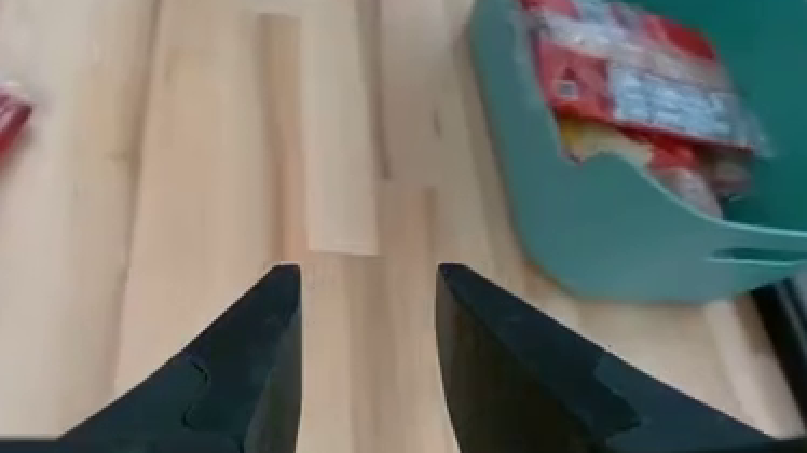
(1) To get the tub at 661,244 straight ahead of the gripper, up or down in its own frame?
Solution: Down.
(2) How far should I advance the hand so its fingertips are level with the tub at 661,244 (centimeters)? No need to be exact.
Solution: 21 cm.
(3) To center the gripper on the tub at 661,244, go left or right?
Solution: Right.
